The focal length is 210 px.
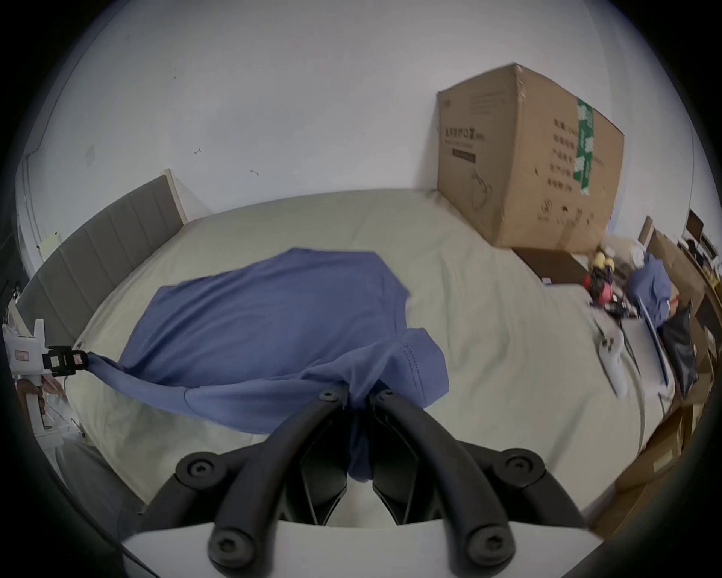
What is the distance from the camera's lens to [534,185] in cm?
38.6

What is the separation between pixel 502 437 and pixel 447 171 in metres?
0.959

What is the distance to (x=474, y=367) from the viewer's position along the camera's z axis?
0.883 ft

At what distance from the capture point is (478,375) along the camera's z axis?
0.849 feet

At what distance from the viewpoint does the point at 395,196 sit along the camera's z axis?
85.4cm

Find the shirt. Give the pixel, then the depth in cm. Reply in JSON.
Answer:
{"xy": [265, 312], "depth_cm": 37.2}

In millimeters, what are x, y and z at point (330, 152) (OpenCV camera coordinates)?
(-148, -656, 880)

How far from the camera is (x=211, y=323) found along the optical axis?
14.05 inches

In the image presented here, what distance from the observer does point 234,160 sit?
2.831 feet

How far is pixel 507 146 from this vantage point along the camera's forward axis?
0.366m

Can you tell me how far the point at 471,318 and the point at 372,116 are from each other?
956mm

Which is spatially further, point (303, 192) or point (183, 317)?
point (303, 192)

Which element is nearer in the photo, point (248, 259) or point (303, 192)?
point (248, 259)

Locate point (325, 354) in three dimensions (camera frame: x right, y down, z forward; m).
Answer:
(-0.052, 0.095, 0.304)

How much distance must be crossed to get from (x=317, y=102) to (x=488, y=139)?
0.760 m

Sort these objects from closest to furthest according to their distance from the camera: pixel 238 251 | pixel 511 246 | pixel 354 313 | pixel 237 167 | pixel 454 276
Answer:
pixel 354 313
pixel 454 276
pixel 511 246
pixel 238 251
pixel 237 167

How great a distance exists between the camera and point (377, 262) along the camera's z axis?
1.536 ft

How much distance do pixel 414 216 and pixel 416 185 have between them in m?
0.448
